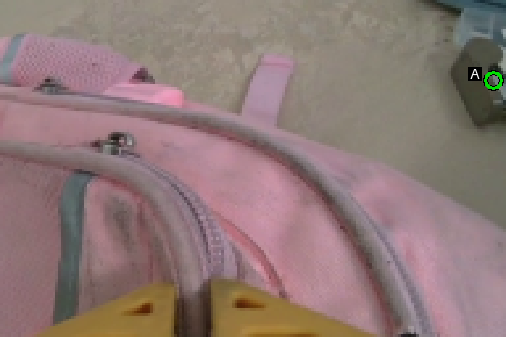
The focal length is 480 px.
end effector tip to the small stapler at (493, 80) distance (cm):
32.4
